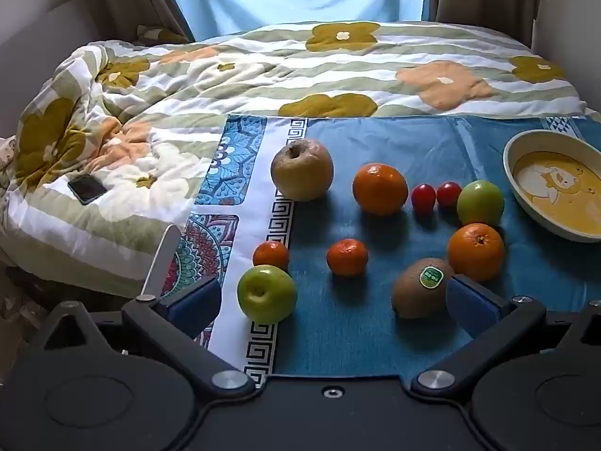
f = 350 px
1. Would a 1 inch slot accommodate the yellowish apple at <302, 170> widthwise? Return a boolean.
false
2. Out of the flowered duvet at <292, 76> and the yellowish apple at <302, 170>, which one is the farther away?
I'd go with the flowered duvet.
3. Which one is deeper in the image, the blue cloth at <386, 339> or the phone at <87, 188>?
It's the phone.
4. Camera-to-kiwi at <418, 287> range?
I'd estimate 12 inches.
